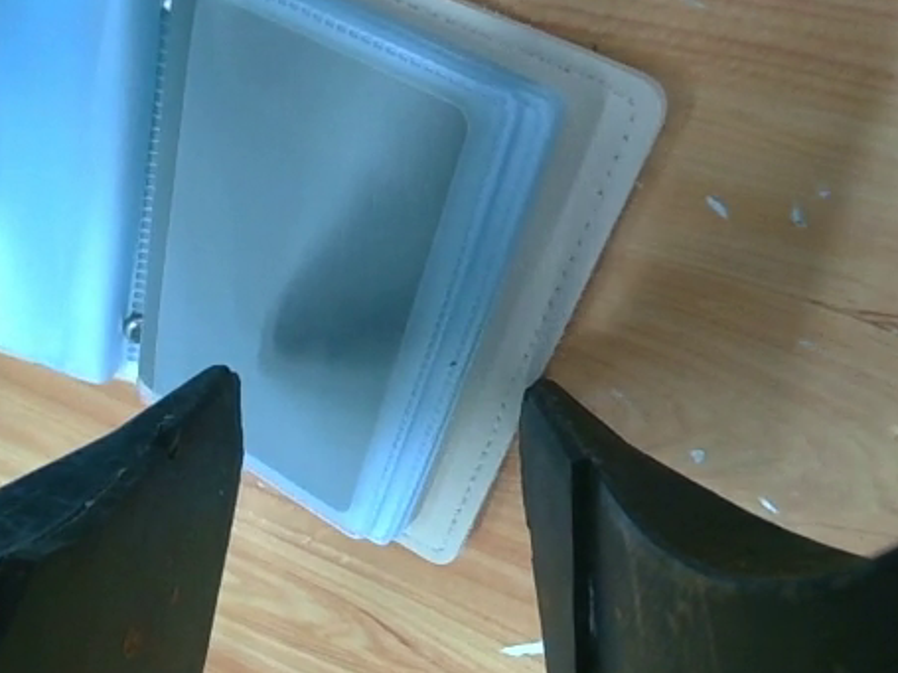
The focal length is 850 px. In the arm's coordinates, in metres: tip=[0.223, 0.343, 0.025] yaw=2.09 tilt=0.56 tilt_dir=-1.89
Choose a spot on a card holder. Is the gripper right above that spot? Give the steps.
Card holder: pixel (381, 150)
Spot straight below the gripper: (378, 387)
Gap right in the picture ≈ 0.001 m
Gap up in the picture ≈ 0.043 m
Picture right, in the arm's axes = (cos(yaw), sin(yaw)) = (cos(2.09), sin(2.09)) = (-0.496, 0.868)
Picture up, in the arm's axes = (-sin(yaw), cos(yaw)) = (-0.868, -0.496)
Move = gap right * picture right + gap up * picture up = 0.001 * (-0.496, 0.868) + 0.043 * (-0.868, -0.496) = (-0.038, -0.020) m
Target = tip + move = (0.223, 0.343) + (-0.038, -0.020) = (0.185, 0.323) m
Distance to move = sqrt((-0.038)^2 + (-0.020)^2) = 0.043 m
Lined up (within 0.02 m)? 0.043 >= 0.02, so no
